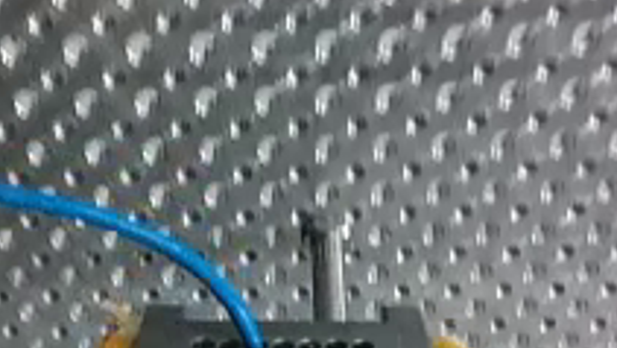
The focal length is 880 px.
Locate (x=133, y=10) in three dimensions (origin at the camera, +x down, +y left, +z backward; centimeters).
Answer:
(-5.0, 5.4, -27.3)

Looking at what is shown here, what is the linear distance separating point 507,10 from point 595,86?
42mm

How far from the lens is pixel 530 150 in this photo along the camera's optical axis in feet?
1.008

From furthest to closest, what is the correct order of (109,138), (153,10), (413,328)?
(109,138) > (153,10) > (413,328)

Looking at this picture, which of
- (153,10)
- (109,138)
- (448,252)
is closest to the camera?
(153,10)

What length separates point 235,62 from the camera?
0.285 meters

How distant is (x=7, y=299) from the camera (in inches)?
13.63

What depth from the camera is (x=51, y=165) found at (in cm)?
30.7

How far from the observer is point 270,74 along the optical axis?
0.944ft

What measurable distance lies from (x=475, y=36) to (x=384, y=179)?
6.1 cm

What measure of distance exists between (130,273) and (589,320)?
18.4 cm

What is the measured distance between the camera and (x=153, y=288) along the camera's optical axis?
0.344 metres

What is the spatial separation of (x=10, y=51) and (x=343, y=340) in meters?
0.200

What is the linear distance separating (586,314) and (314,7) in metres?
0.173

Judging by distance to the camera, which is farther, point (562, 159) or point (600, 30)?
point (562, 159)

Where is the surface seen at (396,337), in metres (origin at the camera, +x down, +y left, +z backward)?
(0.023, -0.012, -0.122)

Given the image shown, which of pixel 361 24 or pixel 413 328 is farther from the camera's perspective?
pixel 361 24

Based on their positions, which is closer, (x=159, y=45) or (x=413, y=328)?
(x=413, y=328)

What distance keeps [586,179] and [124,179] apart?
0.163m

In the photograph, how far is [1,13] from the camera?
0.897ft

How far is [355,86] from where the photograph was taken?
0.291 meters

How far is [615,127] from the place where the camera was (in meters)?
0.302

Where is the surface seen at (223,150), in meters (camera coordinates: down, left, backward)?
(-0.008, 0.029, -0.305)
